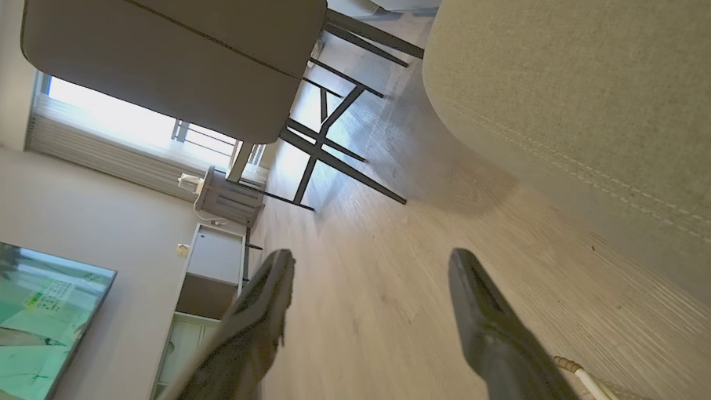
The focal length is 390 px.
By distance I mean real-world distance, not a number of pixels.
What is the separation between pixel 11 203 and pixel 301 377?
2.77m

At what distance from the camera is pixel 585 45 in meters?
0.22

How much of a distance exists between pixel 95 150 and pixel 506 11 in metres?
4.11

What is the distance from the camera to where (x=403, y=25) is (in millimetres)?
1592

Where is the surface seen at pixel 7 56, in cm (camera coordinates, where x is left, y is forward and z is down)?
(280.6, 308.4, -116.2)

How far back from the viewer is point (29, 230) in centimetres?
269.6

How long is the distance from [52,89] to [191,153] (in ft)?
4.24

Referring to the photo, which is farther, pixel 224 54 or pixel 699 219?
pixel 224 54

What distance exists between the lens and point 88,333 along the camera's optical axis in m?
2.21

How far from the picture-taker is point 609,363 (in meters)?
0.48

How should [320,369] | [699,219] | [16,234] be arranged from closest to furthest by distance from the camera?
[699,219] < [320,369] < [16,234]

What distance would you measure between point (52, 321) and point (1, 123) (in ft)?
7.33

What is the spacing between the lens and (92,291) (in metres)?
2.39

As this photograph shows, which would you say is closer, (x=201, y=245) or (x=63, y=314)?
(x=63, y=314)

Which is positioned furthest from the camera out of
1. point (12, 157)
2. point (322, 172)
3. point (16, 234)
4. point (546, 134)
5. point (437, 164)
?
point (12, 157)

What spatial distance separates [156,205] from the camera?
3632 mm

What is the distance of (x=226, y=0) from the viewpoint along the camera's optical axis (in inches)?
32.10

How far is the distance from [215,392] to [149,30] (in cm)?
89.8

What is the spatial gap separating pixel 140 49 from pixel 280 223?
204.6 centimetres

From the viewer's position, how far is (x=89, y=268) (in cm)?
255.4

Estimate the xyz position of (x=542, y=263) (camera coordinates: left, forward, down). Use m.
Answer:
(-0.307, 0.622, 0.105)

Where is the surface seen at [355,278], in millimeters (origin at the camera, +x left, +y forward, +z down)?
(-1, 1301, 265)

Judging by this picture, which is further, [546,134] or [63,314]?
[63,314]
